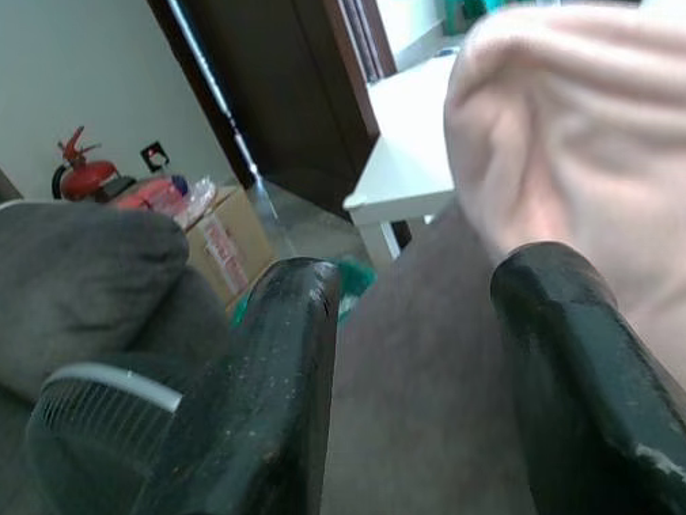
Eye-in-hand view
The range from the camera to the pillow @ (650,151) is 18cm.
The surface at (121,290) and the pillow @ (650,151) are 66cm apart.
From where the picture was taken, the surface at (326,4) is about 112cm away.
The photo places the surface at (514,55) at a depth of 19cm.
